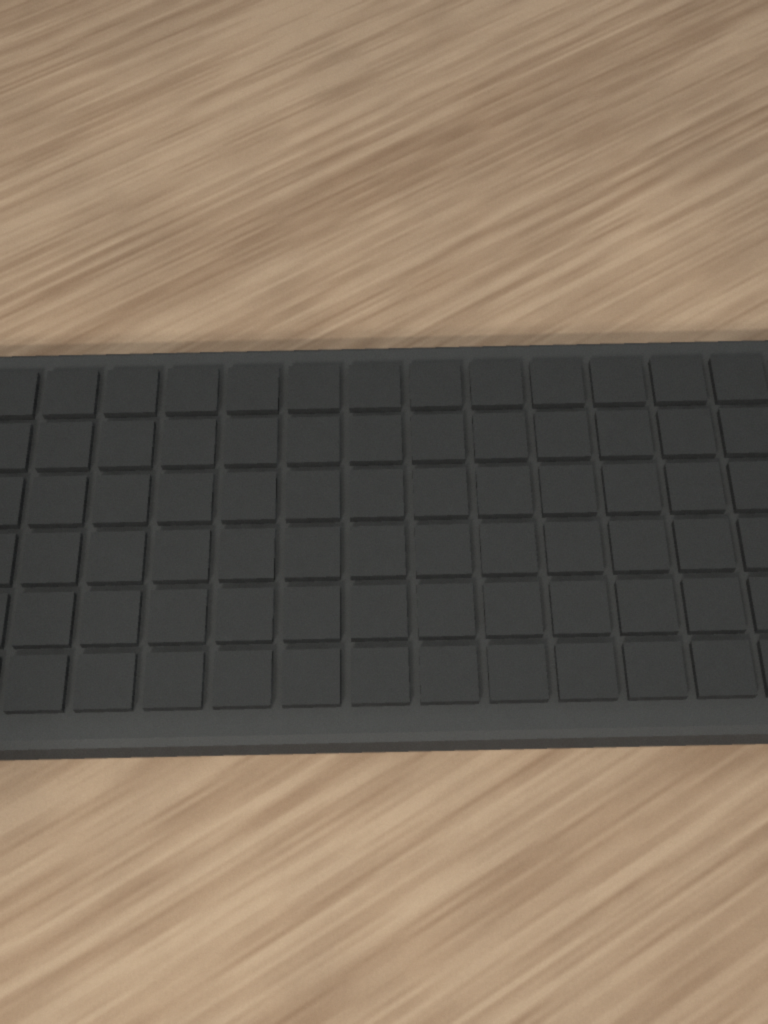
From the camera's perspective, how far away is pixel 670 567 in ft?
1.137

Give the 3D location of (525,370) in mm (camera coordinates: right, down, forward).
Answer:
(45, -45, 378)

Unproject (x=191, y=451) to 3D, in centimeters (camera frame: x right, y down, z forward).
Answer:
(-5.8, -1.8, 36.2)

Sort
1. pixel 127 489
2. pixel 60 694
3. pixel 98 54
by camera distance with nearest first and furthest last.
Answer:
pixel 60 694, pixel 127 489, pixel 98 54

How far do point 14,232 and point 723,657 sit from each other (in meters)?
0.281

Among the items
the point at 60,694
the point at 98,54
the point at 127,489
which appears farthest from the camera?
the point at 98,54

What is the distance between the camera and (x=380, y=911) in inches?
12.47

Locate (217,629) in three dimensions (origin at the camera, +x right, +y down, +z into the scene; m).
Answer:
(-0.047, 0.033, 0.336)

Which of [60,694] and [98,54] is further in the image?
[98,54]

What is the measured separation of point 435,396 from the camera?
14.59 inches

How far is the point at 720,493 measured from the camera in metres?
0.354

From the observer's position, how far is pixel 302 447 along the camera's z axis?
363 millimetres

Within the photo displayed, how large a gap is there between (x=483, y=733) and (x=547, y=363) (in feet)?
0.397

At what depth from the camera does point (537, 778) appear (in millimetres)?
333

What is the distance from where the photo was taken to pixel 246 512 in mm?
353

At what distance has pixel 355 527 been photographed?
13.78 inches

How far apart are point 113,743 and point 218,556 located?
0.061 meters

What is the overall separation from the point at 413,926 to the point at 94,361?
0.650 ft

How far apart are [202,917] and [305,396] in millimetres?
155

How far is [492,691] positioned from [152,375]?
0.146 m

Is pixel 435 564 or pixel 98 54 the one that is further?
pixel 98 54

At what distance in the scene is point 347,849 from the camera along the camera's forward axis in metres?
0.324

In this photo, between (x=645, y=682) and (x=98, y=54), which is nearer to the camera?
(x=645, y=682)
